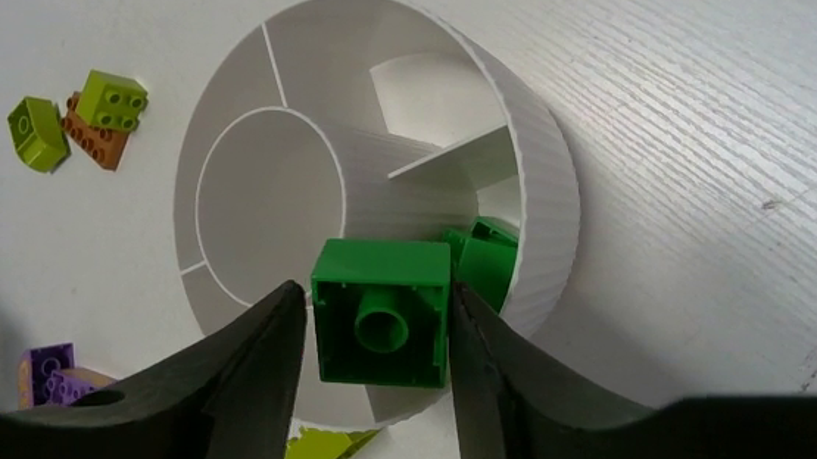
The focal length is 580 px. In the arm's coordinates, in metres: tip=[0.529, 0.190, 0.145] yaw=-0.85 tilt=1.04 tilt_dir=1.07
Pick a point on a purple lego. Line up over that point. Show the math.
Purple lego: pixel (41, 361)
Spot straight below the gripper: (376, 294)
Gap right in the image ~ -0.356 m
Gap up in the image ~ -0.066 m
Image right, in the arm's axes = (cos(yaw), sin(yaw)) = (cos(-0.85), sin(-0.85)) = (0.660, -0.751)
Image up, in the arm's axes = (-sin(yaw), cos(yaw)) = (0.751, 0.660)
Move = gap right * image right + gap up * image up = -0.356 * (0.660, -0.751) + (-0.066) * (0.751, 0.660) = (-0.285, 0.224) m
New position = tip + move = (0.529, 0.190) + (-0.285, 0.224) = (0.244, 0.414) m
Distance to move = sqrt((-0.285)**2 + 0.224**2) = 0.362 m
Lined up before the move (within 0.02 m)? 0.362 >= 0.02, so no
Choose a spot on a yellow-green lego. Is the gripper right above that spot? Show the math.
Yellow-green lego: pixel (114, 100)
Spot straight below the gripper: (376, 294)
Gap right in the image ~ -0.267 m
Gap up in the image ~ 0.112 m
Image right, in the arm's axes = (cos(yaw), sin(yaw)) = (cos(-0.85), sin(-0.85)) = (0.660, -0.751)
Image up, in the arm's axes = (-sin(yaw), cos(yaw)) = (0.751, 0.660)
Move = gap right * image right + gap up * image up = -0.267 * (0.660, -0.751) + 0.112 * (0.751, 0.660) = (-0.092, 0.274) m
New position = tip + move = (0.529, 0.190) + (-0.092, 0.274) = (0.437, 0.464) m
Distance to move = sqrt((-0.092)**2 + 0.274**2) = 0.289 m
Lined up (within 0.02 m)? 0.289 >= 0.02, so no
